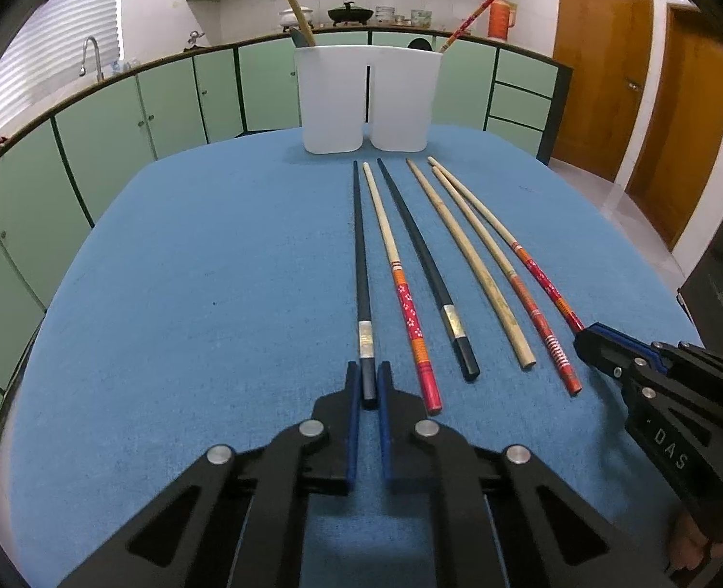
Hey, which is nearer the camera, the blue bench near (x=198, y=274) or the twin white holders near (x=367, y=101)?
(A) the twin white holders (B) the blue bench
B
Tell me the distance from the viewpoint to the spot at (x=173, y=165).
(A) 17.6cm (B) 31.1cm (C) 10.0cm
B
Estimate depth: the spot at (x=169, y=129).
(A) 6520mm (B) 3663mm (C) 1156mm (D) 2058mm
C
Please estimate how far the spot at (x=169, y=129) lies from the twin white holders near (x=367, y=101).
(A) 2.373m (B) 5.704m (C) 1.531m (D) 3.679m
C
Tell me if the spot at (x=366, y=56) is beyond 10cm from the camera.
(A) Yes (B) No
A
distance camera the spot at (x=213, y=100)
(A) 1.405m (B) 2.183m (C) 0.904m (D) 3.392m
A
